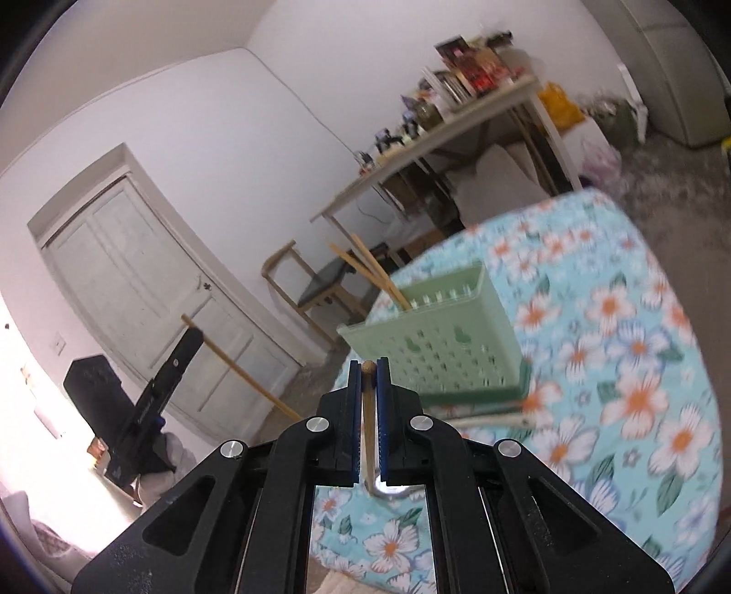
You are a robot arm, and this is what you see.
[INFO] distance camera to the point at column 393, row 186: 1.87 meters.
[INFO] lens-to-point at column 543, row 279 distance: 0.33 meters.
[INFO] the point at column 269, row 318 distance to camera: 1.70 meters.
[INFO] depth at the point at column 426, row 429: 0.08 meters.
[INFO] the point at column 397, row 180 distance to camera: 1.82 meters.
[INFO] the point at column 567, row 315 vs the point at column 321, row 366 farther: The point at column 321, row 366.
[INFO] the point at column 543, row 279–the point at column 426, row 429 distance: 0.34 meters.
